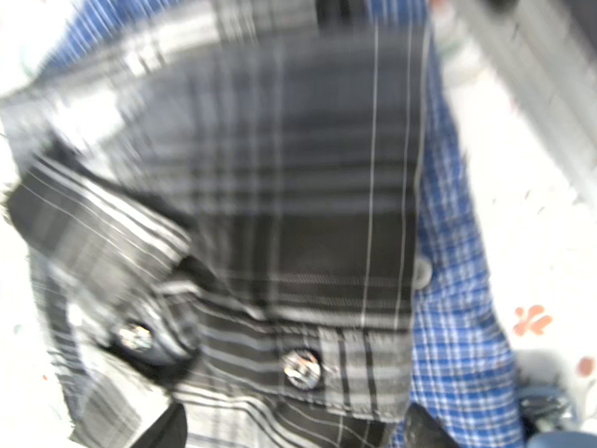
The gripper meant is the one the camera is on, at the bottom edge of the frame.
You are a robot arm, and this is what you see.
Q1. How far must the arm move sideways so the gripper is aligned with the blue checked cloth at (463, 359)?
A. left 78 millimeters
B. right 78 millimeters
A1. B

Q2. Does the TCP fall short of the blue checked cloth at (463, 359) after 18 millimeters along its heading?
A. No
B. Yes
A2. B

